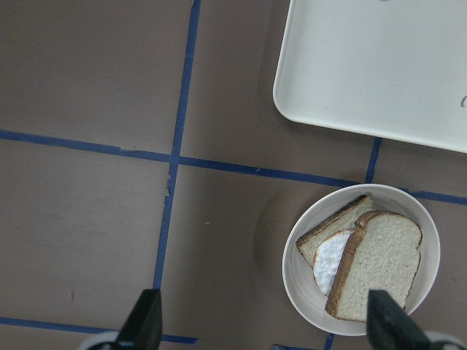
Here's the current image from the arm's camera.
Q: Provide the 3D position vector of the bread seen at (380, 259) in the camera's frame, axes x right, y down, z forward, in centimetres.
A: (16.3, 9.6, 38.2)
